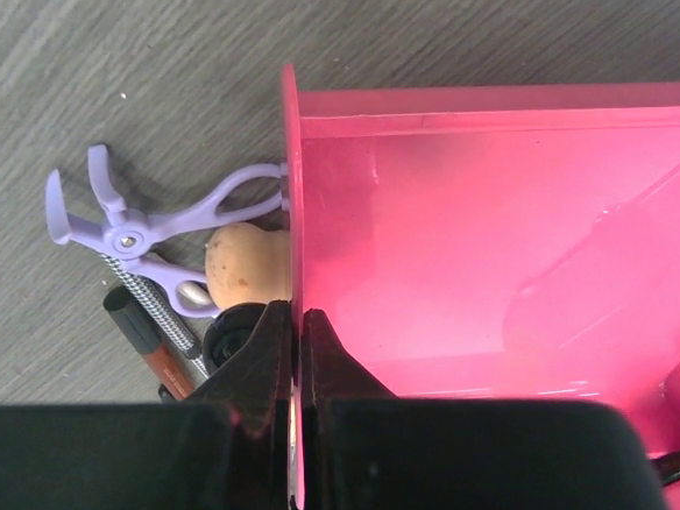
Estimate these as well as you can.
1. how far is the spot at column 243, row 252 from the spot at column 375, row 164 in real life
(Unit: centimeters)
Estimated: 6.5 centimetres.
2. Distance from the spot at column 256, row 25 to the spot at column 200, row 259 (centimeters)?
About 10.5 centimetres apart.
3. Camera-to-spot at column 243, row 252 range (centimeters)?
Close to 19.6 centimetres.
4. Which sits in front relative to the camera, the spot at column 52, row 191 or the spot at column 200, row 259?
The spot at column 52, row 191 sits closer.
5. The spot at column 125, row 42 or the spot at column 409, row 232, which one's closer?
The spot at column 125, row 42, it seems.
